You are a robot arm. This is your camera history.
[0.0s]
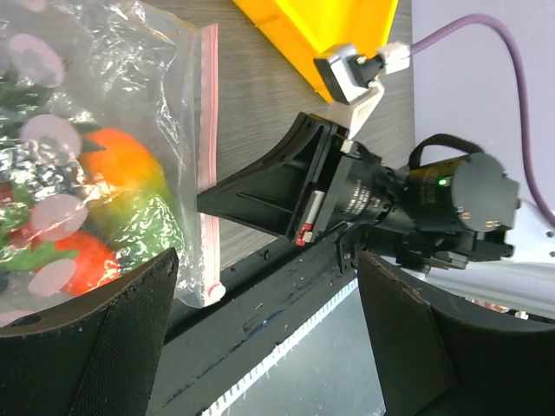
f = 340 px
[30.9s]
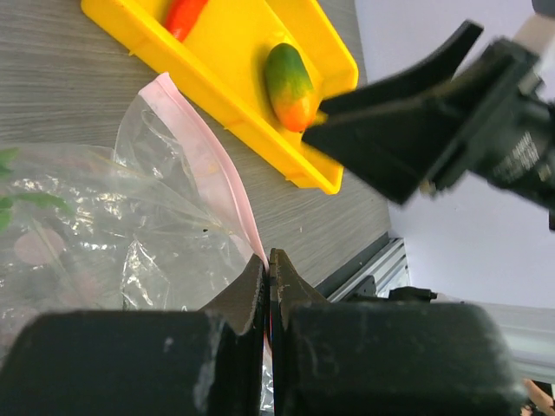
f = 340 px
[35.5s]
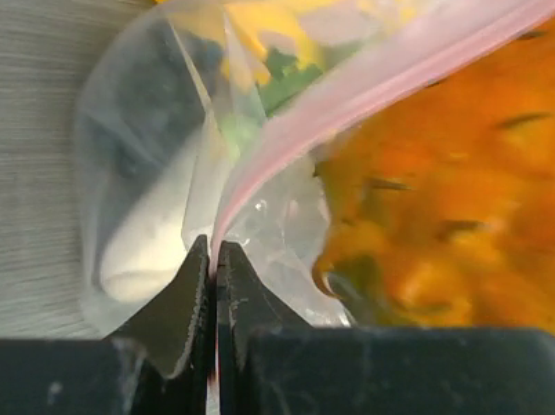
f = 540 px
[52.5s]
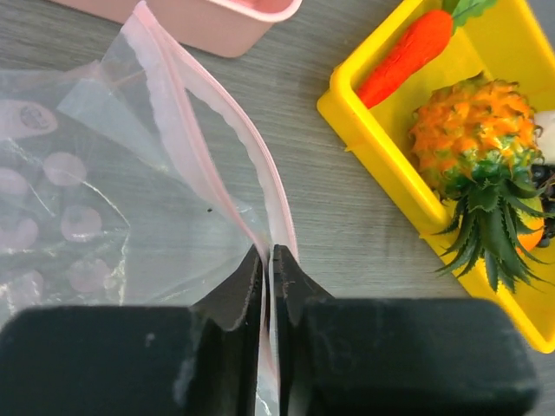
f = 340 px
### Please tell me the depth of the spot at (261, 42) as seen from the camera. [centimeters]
Depth: 30 centimeters.

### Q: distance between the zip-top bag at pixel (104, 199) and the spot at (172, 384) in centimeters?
About 25 centimeters apart.

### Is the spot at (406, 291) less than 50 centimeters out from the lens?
yep

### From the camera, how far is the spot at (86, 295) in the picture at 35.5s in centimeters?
It's about 31 centimeters away.

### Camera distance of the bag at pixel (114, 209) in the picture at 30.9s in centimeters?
Roughly 29 centimeters from the viewpoint.

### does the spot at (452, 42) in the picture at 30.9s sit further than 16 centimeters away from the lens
yep

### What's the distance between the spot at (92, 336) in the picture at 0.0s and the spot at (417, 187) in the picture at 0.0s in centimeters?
About 24 centimeters.

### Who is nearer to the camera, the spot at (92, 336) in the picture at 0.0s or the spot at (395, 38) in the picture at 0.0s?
Pretty sure it's the spot at (92, 336) in the picture at 0.0s.

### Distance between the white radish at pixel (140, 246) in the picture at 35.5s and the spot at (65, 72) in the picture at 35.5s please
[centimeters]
roughly 11 centimeters

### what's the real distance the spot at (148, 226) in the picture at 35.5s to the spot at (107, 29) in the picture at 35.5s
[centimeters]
I get 13 centimeters.

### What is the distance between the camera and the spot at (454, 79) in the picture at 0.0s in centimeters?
71 centimeters or so.

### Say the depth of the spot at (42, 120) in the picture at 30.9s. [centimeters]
Depth: 26 centimeters.

